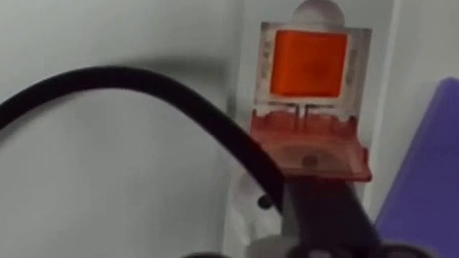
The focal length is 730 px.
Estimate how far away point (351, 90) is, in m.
0.22
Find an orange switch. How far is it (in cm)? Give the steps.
Position in the image: (307, 69)
Edge pixels: (273, 61), (344, 67)
Size in pixels = √((344 - 273)² + (67 - 61)²) = 71 px
True size ≈ 2.1 cm
Depth = focal length · true size / size in pixels = 730 · 2.1 / 71 = 21.6 cm
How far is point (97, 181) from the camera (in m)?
0.28
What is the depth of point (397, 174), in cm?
27.6
